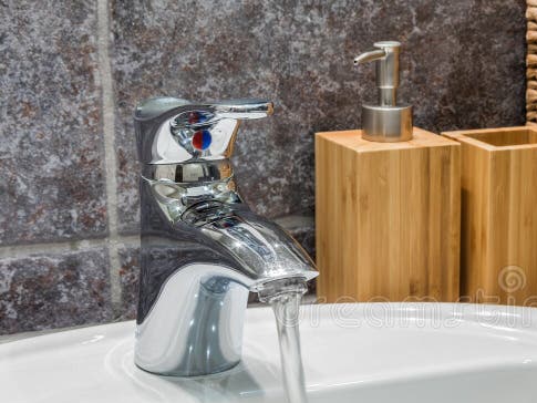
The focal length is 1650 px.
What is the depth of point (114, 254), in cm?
99.6
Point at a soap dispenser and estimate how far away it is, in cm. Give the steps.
Pixel: (388, 203)
Edge pixels: (383, 41), (390, 300)
Span in the image = √((390 − 383)² + (300 − 41)²) = 259 px
True span ≈ 15.5 cm
Distance = focal length × true span / span in the image = 1650 × 15.5 / 259 = 98.7 cm
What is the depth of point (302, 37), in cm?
101.0
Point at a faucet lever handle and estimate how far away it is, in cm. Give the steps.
Pixel: (192, 127)
Edge pixels: (135, 138), (272, 112)
Span in the image = √((272 − 135)² + (138 − 112)²) = 139 px
True span ≈ 7.1 cm
Distance = focal length × true span / span in the image = 1650 × 7.1 / 139 = 84.3 cm
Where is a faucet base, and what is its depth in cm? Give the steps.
Pixel: (193, 324)
Edge pixels: (151, 372), (235, 277)
Span in the image = √((235 − 151)² + (372 − 277)²) = 127 px
True span ≈ 6.7 cm
Distance = focal length × true span / span in the image = 1650 × 6.7 / 127 = 87.0 cm
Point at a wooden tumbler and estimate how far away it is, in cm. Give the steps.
Pixel: (523, 216)
Edge pixels: (516, 127), (527, 305)
Span in the image = √((527 − 516)² + (305 − 127)²) = 178 px
True span ≈ 10.8 cm
Distance = focal length × true span / span in the image = 1650 × 10.8 / 178 = 100.1 cm
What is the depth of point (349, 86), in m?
1.032
